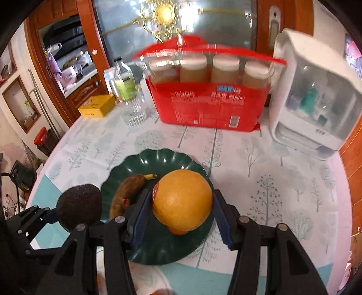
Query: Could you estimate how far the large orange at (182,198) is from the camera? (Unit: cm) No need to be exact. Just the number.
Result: 10
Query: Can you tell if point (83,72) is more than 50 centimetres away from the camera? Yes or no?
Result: Yes
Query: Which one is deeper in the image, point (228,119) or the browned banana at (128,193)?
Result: point (228,119)
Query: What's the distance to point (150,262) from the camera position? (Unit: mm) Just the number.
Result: 177
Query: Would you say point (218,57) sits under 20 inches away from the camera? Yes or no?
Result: Yes
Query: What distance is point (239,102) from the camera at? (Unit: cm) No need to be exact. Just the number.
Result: 27
